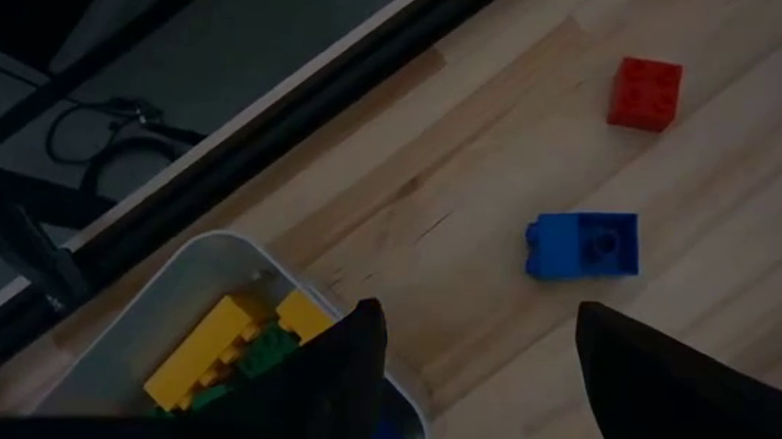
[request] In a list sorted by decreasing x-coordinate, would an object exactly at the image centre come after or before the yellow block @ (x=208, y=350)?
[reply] before
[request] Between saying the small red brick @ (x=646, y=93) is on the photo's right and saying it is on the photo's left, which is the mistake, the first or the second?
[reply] the second
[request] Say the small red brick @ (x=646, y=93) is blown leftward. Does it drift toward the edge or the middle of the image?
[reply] the middle
